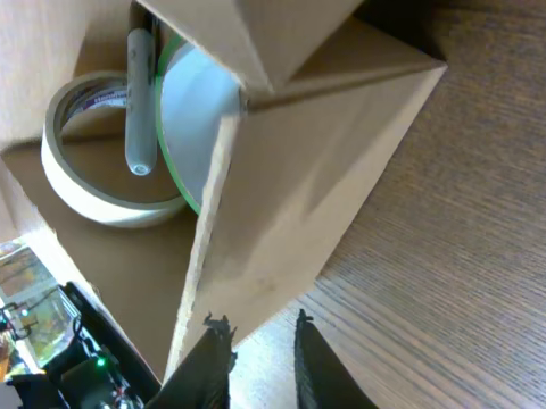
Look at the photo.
Q: Relative to my fingertips, how far to the side is the box near (x=228, y=261) (centimetres)? A rough figure will do. Leave out the unit. Count right as positive.
A: -1
